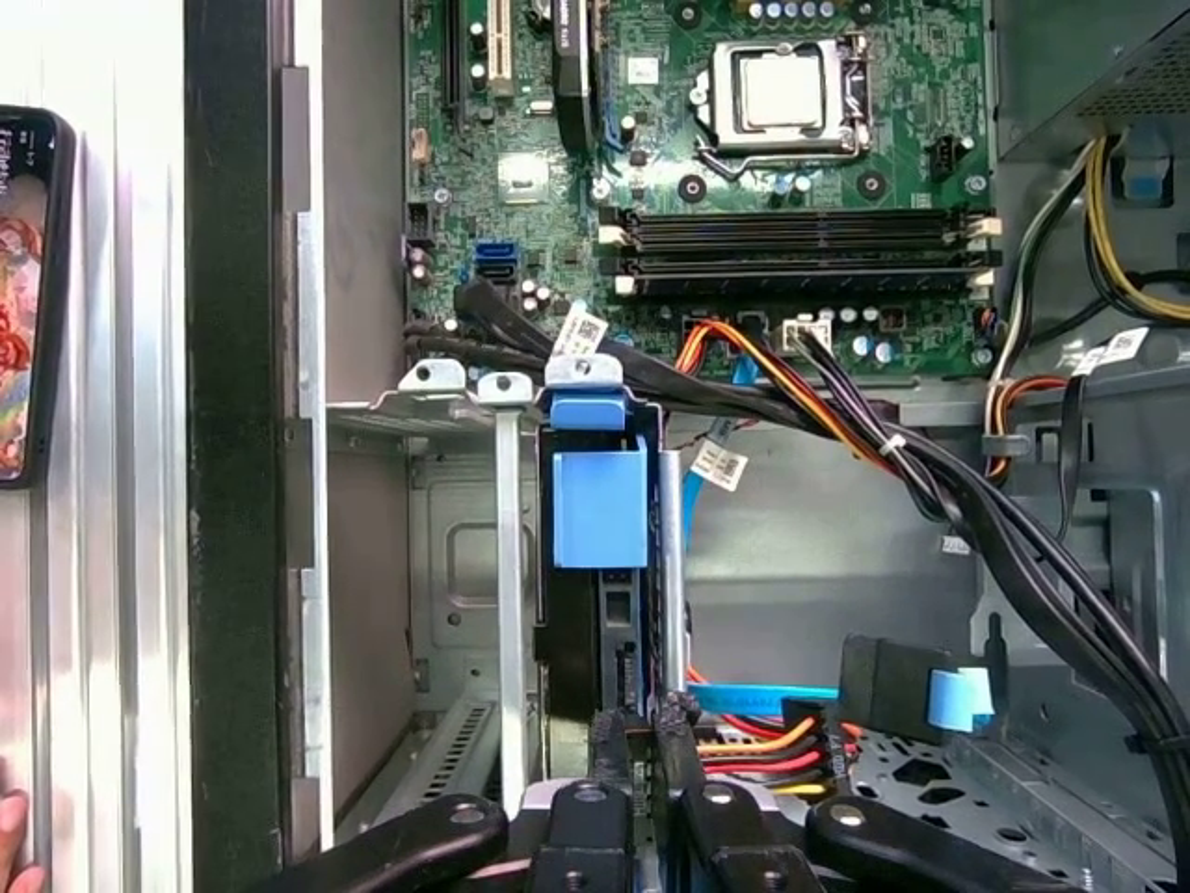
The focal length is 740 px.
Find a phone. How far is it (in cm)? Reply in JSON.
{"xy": [34, 138], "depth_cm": 31.7}
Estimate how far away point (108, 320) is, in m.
0.33
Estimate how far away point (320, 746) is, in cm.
15.6
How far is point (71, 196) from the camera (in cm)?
32.4
